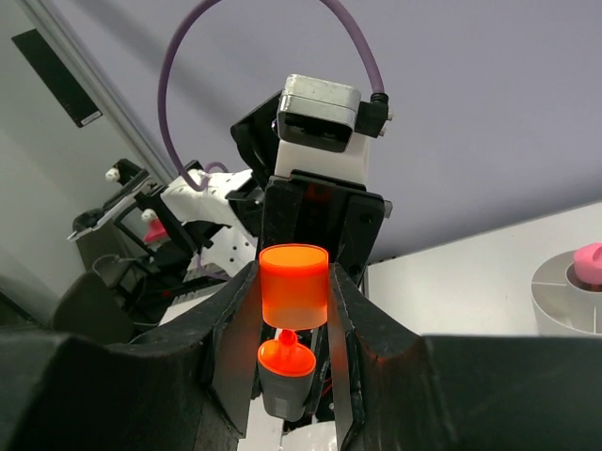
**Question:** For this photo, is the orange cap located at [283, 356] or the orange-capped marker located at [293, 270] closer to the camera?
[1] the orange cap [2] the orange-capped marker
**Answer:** 2

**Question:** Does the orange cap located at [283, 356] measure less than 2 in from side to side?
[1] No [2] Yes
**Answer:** 2

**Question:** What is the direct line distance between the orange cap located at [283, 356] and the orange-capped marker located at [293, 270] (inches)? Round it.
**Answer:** 2 in

